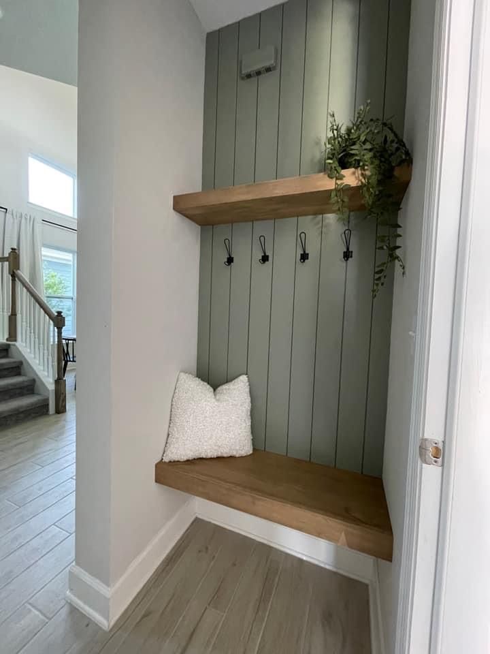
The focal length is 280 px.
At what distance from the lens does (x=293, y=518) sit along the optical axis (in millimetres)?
1032

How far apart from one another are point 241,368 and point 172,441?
19.0 inches

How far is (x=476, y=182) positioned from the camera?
54 cm

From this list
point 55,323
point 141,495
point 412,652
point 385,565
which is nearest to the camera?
point 412,652

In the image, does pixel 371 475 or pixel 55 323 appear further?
pixel 55 323

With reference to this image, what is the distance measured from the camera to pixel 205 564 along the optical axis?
1.31 m

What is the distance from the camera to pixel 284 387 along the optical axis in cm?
139

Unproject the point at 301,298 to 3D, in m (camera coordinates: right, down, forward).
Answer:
(0.27, -0.14, 1.34)

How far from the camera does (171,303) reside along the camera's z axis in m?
1.33

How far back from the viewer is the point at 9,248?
14.1 ft

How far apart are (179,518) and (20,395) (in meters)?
2.84

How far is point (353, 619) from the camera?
109 centimetres

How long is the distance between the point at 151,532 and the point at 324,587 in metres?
0.80

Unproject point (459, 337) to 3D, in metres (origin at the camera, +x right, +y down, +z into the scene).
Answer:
(0.43, 0.02, 0.56)

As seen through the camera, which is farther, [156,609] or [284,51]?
[284,51]

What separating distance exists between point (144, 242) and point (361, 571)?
171 centimetres

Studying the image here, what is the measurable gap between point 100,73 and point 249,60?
0.76 meters

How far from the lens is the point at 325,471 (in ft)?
4.13

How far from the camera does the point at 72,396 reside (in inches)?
149

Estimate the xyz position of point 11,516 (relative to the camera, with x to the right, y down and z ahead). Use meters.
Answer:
(-1.32, 1.07, 1.58)

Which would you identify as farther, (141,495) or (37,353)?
(37,353)

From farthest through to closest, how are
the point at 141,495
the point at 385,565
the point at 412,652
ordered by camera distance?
1. the point at 141,495
2. the point at 385,565
3. the point at 412,652

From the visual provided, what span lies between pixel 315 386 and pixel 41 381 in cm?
342
